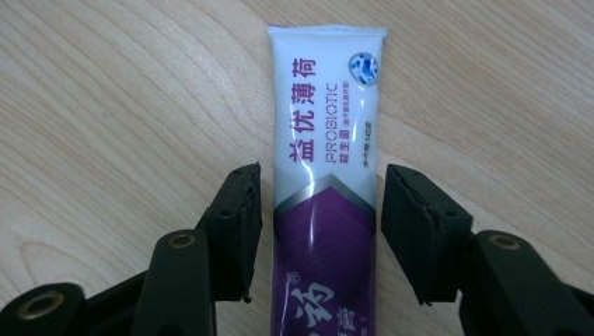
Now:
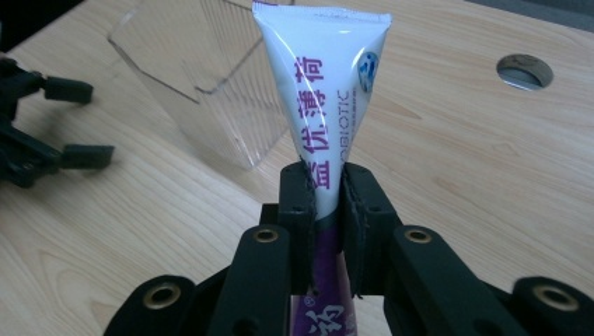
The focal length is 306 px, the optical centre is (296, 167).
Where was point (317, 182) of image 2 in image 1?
moved
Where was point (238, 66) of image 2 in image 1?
out of view
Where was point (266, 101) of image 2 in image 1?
out of view
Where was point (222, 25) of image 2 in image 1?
out of view
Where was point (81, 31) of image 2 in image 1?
out of view
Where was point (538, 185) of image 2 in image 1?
out of view
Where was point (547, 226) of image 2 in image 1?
out of view
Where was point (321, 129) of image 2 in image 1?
moved
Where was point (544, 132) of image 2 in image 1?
out of view
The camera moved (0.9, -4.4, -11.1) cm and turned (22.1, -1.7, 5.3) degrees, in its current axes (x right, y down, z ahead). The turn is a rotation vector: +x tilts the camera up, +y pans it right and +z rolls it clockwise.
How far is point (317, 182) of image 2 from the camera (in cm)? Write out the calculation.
Same point in image 1: it moved, so can't triangulate
Depth by eye: about 8.8 cm
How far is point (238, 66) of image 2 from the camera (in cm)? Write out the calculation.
Same point in image 1: out of view, so can't triangulate
Depth by eye: about 18.8 cm
